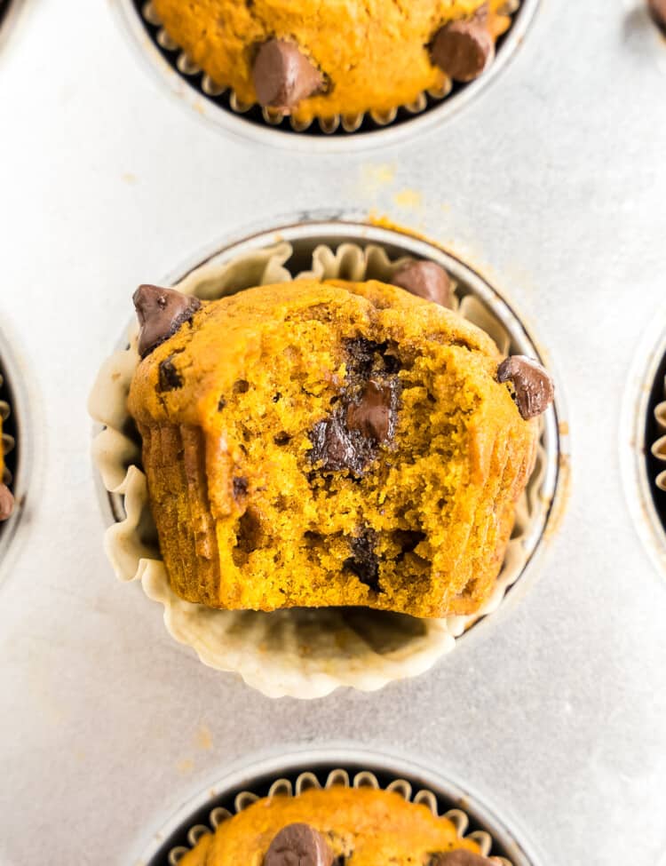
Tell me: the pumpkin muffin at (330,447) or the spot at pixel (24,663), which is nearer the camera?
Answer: pumpkin muffin at (330,447)
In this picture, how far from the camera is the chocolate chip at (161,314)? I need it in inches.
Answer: 8.1
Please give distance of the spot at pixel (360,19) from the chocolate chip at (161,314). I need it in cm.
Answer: 6.3
